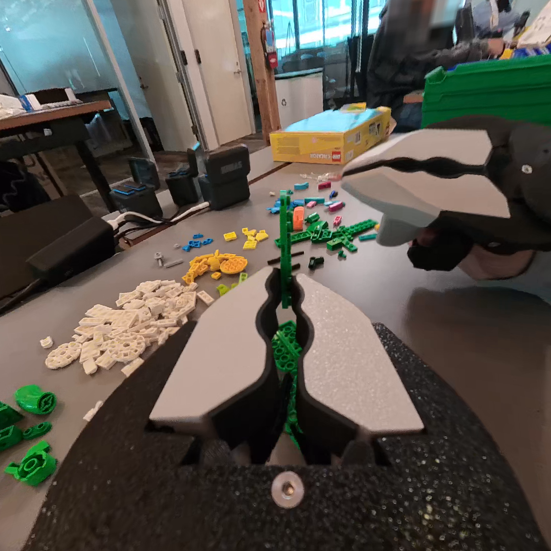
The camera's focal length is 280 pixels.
<question>Using depth, how far is pixel column 429, row 183 from pixel column 274, row 171?</question>
<answer>About 20.4 in</answer>
<question>What's the z-distance of pixel column 526, row 248 from the camera?</question>
<answer>About 5.9 in</answer>
<question>Determine whether pixel column 274, row 171 is located at a distance greater than 12 in from the camera. True or false?</question>
<answer>True</answer>
